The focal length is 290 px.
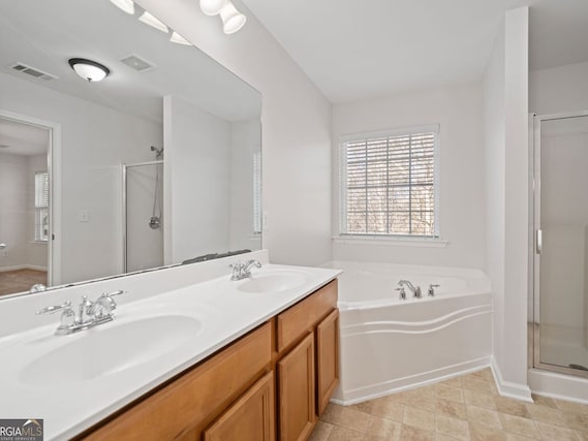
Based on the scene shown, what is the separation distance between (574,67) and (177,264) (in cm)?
358

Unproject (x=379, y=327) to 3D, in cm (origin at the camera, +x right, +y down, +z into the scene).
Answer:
(58, 72, 191)

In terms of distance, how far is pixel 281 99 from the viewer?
232 centimetres

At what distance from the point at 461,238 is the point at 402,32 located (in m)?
1.96

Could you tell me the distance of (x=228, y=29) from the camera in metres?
1.69

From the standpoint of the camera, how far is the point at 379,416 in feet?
5.55

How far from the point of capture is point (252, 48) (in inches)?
77.7

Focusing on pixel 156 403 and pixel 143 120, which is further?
pixel 143 120

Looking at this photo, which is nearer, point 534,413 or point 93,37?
point 93,37

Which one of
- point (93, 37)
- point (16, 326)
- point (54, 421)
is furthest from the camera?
point (93, 37)

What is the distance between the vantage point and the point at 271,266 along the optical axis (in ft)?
6.37

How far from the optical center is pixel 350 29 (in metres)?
2.10

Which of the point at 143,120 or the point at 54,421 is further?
the point at 143,120

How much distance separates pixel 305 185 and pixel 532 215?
1.75m

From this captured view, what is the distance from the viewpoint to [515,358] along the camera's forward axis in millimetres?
1838

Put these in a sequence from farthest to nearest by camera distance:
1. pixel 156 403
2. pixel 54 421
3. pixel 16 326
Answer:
pixel 16 326 → pixel 156 403 → pixel 54 421

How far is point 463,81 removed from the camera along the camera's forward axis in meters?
2.79

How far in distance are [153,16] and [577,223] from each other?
290cm

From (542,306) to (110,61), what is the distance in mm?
2868

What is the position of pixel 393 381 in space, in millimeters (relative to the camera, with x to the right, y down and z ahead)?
(673, 1089, 1930)

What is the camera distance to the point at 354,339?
1861 mm

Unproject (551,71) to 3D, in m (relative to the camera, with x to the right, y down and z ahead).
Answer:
(2.35, -1.36, 2.54)

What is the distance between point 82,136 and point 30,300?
0.56 m
